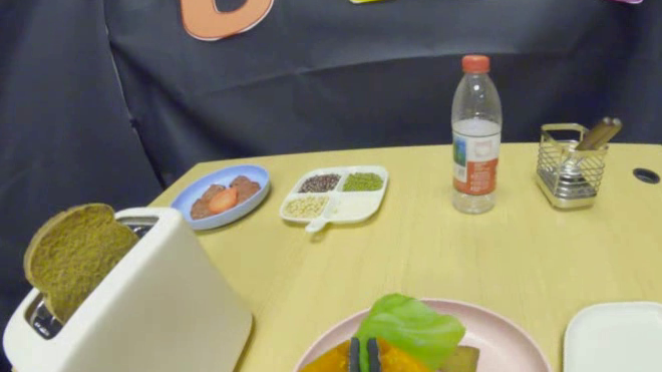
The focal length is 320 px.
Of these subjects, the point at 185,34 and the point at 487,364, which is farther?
the point at 185,34

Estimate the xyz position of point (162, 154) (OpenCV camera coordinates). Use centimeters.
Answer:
(-53.7, -11.8, 92.1)

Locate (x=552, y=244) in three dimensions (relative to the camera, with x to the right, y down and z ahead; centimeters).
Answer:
(26.8, 8.0, 32.2)

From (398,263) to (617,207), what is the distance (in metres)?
0.358

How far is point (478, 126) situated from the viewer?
0.352 meters

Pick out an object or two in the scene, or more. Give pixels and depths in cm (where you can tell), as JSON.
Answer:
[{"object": "leafy greens", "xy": [412, 328]}, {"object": "pink plate", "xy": [519, 362], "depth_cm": 18.8}]

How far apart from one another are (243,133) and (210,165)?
0.133 meters

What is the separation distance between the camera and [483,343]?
22.2cm

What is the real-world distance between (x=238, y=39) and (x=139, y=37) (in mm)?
361

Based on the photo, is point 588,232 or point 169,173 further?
point 169,173

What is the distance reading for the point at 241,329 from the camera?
0.898 ft

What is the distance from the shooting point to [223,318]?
0.255 m

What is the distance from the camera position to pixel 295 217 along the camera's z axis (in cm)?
47.2

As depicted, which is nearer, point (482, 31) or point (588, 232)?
point (588, 232)

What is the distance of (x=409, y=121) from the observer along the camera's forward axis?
74.5 centimetres

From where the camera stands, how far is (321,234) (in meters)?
0.448

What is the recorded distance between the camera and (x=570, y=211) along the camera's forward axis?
368mm

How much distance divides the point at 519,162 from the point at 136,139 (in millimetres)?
1042
